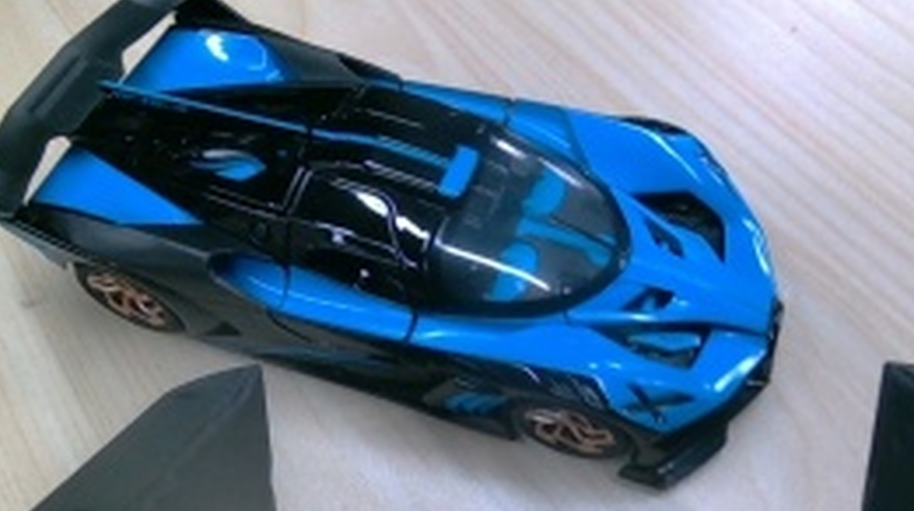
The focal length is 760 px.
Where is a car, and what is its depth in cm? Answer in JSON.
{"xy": [407, 239], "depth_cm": 12.9}
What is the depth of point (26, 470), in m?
0.14
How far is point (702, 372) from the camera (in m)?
0.13
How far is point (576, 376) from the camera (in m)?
0.12
